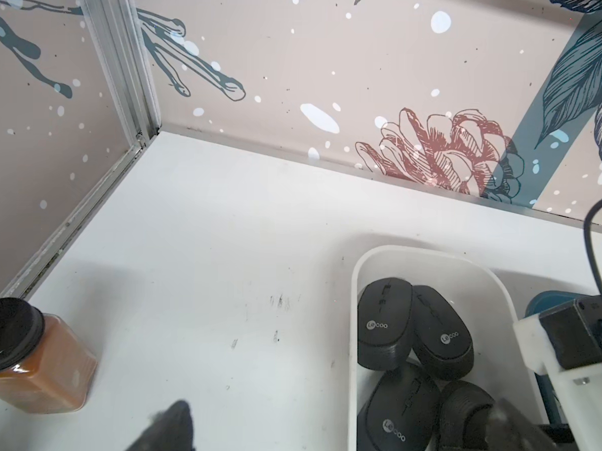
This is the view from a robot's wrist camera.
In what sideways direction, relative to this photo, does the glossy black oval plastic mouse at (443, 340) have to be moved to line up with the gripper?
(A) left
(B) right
(A) left
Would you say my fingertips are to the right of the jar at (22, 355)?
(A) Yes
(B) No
(A) Yes
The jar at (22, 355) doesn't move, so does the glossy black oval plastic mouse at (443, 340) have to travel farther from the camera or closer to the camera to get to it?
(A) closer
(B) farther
(A) closer
